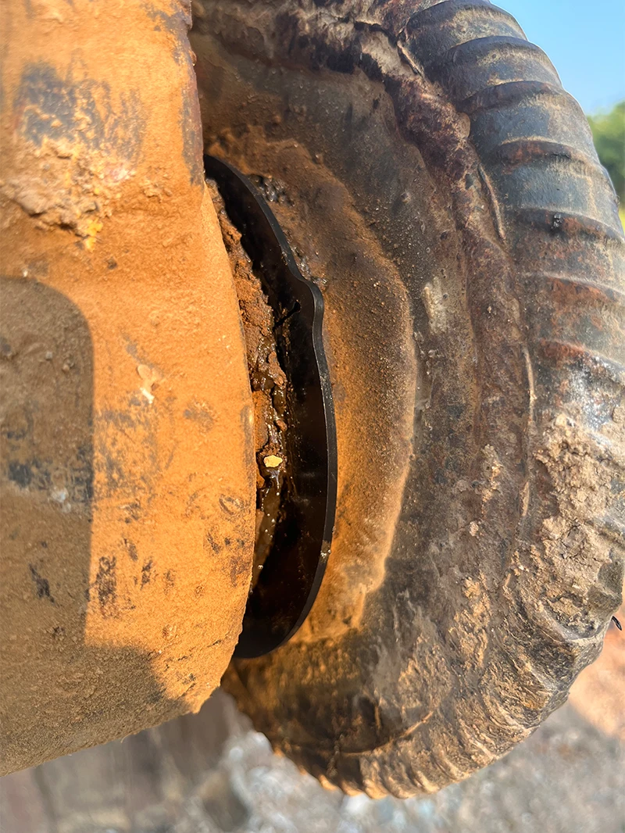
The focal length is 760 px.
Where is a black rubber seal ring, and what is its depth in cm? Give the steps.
Position in the image: (304, 422)
Endpoints: (246, 176), (296, 631)
Span in the image = sqrt((296 - 246)**2 + (631 - 176)**2) = 458 px
Actual span ~ 40.0 cm
Depth = focal length * actual span / span in the image = 760 * 40.0 / 458 = 66.4 cm
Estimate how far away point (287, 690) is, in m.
0.757
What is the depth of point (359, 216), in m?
0.709
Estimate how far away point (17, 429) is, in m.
0.474
